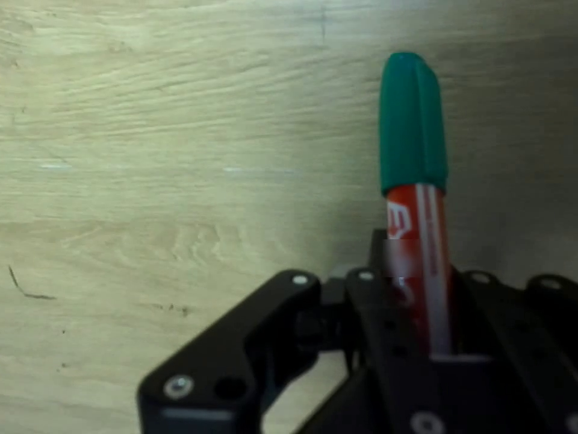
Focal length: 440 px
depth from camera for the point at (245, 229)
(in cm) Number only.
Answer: 28.2
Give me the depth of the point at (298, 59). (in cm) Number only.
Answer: 23.0
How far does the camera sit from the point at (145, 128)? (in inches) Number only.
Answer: 10.4
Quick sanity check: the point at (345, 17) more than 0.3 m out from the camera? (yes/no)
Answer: no
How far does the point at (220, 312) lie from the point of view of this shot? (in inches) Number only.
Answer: 12.5
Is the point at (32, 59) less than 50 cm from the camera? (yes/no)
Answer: yes
